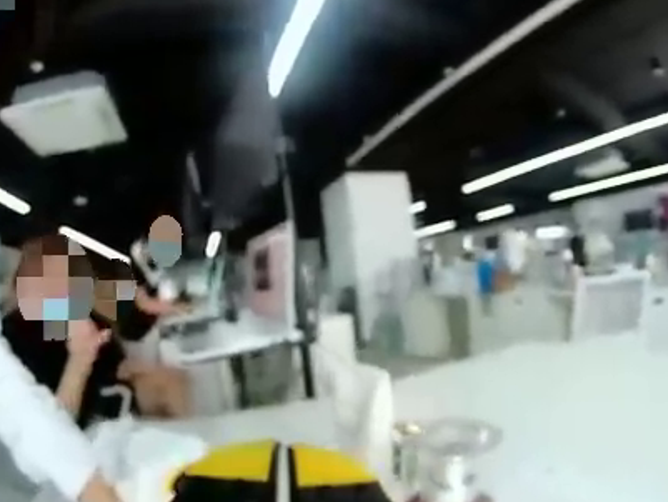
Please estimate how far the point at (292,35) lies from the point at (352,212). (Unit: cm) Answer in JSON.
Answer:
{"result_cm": 242.3}
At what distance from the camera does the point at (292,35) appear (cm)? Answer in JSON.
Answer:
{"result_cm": 195.0}
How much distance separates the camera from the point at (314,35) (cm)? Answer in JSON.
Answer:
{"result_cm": 241.4}
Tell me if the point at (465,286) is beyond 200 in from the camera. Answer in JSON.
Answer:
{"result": false}
